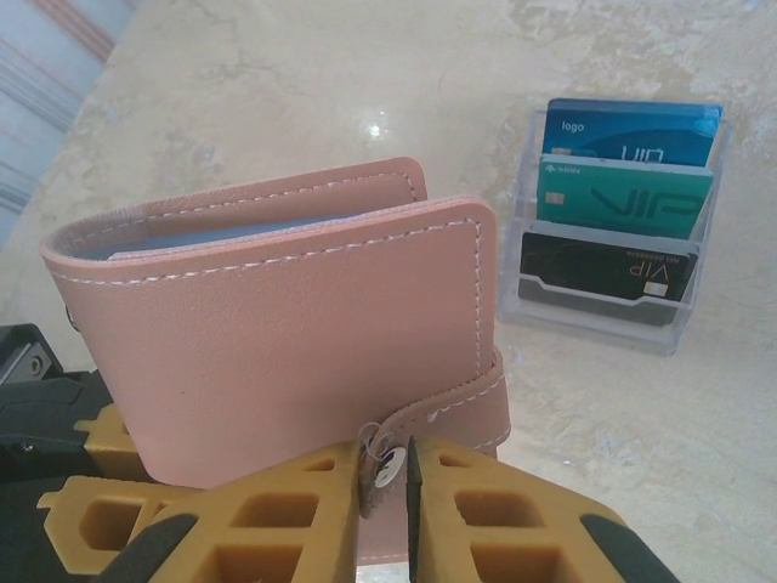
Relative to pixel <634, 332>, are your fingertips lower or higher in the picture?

Lower

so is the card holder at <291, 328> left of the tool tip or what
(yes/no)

Yes

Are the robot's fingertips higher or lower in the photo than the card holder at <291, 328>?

Lower

